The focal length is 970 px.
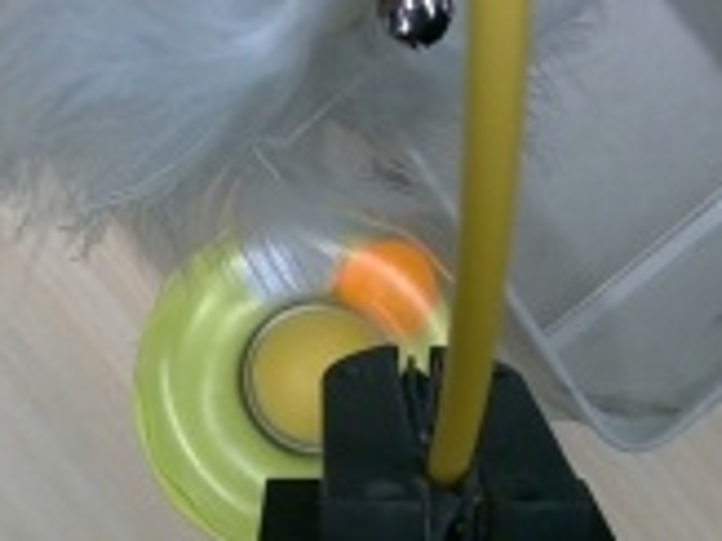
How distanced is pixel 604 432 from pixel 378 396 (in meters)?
0.198

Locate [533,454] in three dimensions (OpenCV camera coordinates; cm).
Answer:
(1.6, 1.8, 9.1)

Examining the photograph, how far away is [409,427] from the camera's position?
102 millimetres

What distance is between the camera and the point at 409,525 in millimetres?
83

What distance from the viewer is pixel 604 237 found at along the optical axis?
504 mm

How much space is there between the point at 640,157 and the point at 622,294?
0.073 meters

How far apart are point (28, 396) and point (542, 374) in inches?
10.59

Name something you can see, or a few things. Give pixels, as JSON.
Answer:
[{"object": "feather", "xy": [143, 77]}, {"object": "disc", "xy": [205, 392]}, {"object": "yellow rod", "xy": [489, 126]}]

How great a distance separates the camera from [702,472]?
50.0 cm

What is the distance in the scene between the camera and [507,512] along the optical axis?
0.264ft

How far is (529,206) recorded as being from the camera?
50.0cm

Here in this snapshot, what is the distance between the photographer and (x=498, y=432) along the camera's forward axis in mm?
95

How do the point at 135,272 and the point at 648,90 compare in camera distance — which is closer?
the point at 135,272

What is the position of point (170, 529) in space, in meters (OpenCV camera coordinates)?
(-0.094, 0.128, 0.463)

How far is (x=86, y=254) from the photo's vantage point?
0.472 meters

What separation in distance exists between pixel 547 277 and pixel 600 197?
0.165 ft
